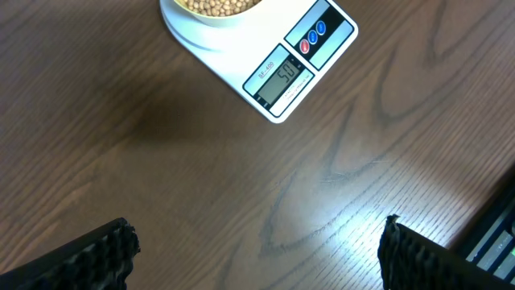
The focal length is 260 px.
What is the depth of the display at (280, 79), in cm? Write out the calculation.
Actual size: about 5.2 cm
Endpoints: (264, 99), (293, 65)
Size in the image = sqrt((293 - 264)^2 + (99 - 65)^2) = 45 px
Depth = focal length * actual size / size in the image = 260 * 5.2 / 45 = 30.0 cm
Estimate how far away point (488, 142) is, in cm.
31.2
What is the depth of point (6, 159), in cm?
31.3
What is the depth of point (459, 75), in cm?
31.6
